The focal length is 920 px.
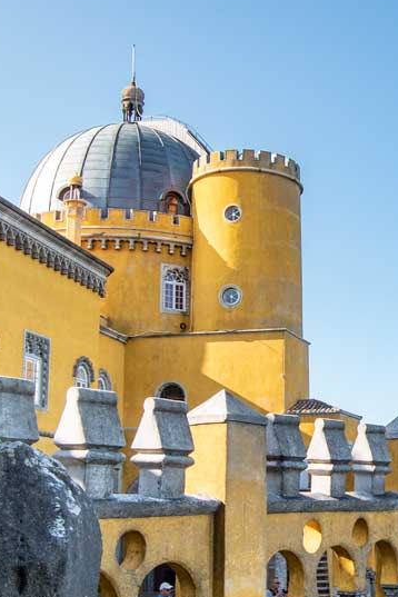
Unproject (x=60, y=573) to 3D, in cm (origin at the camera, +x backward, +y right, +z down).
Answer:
(-399, -61, 121)

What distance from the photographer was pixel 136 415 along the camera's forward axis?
27093 millimetres

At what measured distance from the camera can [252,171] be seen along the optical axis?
93.8ft

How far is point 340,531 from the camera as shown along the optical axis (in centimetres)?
936

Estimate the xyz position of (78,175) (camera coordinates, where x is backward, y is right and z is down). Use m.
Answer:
(-31.82, -4.16, -4.24)

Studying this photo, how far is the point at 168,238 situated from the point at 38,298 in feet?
29.2

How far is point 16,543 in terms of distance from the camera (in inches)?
157

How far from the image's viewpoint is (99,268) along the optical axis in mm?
24865

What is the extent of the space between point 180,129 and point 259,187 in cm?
1088

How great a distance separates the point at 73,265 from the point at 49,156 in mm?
12207

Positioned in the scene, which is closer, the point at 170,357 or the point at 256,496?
the point at 256,496

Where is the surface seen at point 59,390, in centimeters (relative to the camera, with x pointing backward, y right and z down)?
(-2243, -343, 226)

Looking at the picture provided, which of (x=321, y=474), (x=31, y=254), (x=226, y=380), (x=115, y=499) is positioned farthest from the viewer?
(x=226, y=380)

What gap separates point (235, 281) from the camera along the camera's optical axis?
28050 millimetres

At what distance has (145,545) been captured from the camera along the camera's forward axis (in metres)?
6.78

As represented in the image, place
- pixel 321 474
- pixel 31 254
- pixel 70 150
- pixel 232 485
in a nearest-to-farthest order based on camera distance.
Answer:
pixel 232 485
pixel 321 474
pixel 31 254
pixel 70 150

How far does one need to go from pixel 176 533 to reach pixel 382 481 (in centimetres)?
380

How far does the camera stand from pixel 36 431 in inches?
227

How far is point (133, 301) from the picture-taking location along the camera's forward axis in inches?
1164

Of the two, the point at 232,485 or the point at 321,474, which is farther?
the point at 321,474

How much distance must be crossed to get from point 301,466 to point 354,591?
1828 millimetres

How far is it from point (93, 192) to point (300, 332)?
8.82m

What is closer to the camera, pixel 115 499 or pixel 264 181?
pixel 115 499
